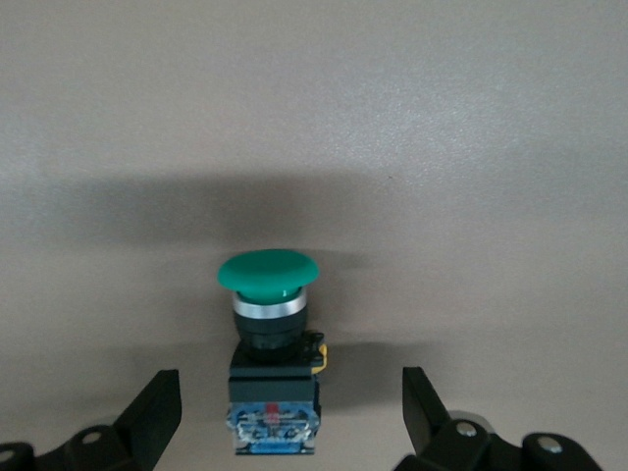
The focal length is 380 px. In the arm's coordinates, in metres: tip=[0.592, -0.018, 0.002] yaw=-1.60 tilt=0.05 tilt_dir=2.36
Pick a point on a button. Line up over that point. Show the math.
Button: pixel (270, 343)
Where the gripper would land: (291, 375)
Gap right in the picture ≈ -0.005 m
Gap up in the picture ≈ 0.025 m
Picture right, in the arm's axes = (cos(yaw), sin(yaw)) = (cos(-1.60), sin(-1.60)) = (-0.029, -1.000)
Picture up, in the arm's axes = (-sin(yaw), cos(yaw)) = (1.000, -0.029)
Move = gap right · picture right + gap up · picture up = -0.005 · (-0.029, -1.000) + 0.025 · (1.000, -0.029) = (0.025, 0.004) m
New position = tip + move = (0.592, -0.018) + (0.025, 0.004) = (0.617, -0.014) m
Length of the move = √(0.025² + 0.004²) = 0.025 m
Lined up before moving (within 0.02 m)? 0.025 ≥ 0.02, so no
